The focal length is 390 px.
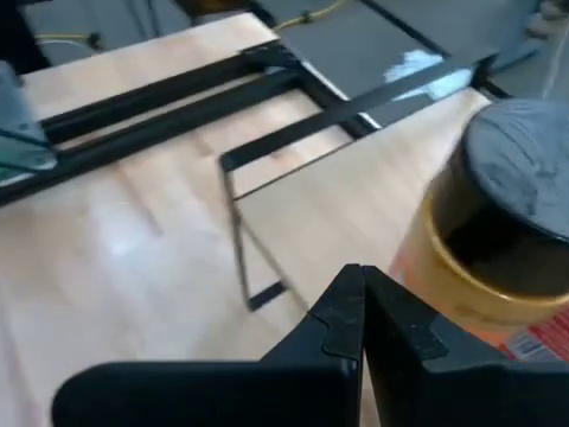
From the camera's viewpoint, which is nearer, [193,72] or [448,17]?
[193,72]

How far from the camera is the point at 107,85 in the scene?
489mm

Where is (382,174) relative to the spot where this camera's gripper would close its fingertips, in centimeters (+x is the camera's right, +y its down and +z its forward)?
(3.4, -4.1, 11.0)

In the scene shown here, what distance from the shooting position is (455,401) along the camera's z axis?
0.146 feet

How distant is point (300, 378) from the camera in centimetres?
3.4

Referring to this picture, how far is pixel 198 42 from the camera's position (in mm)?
550

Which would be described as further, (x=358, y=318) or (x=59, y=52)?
(x=59, y=52)

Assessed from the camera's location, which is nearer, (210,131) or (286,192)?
(286,192)

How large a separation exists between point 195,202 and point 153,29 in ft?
5.949

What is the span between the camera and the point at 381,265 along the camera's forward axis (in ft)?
0.607

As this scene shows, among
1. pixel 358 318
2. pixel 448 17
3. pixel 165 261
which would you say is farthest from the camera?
pixel 448 17

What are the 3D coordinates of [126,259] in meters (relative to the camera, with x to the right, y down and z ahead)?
(-0.137, 0.040, 0.352)

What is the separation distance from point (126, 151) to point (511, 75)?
2018 mm

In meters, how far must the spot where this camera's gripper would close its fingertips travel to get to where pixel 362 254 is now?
0.083

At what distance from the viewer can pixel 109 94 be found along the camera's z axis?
480mm

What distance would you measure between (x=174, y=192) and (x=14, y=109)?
189 mm

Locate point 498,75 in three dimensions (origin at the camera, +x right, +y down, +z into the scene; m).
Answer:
(1.073, -0.695, 1.812)

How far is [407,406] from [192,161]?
1.262 ft

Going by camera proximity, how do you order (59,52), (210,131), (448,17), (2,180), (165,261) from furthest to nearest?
1. (448,17)
2. (59,52)
3. (210,131)
4. (2,180)
5. (165,261)

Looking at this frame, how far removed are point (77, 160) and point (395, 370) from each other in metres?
0.407

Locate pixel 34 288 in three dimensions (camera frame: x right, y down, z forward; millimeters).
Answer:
(-203, 62, 337)

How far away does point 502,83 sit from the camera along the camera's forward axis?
1.775 m

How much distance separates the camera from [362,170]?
0.219 meters

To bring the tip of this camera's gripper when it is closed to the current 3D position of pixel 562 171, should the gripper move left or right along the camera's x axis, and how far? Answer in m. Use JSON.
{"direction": "right", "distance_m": 0.038}

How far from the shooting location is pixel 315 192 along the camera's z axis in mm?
210

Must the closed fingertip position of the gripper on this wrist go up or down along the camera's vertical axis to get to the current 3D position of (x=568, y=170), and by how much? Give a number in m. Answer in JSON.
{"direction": "up", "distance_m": 0.029}

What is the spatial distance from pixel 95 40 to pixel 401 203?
210.2 centimetres
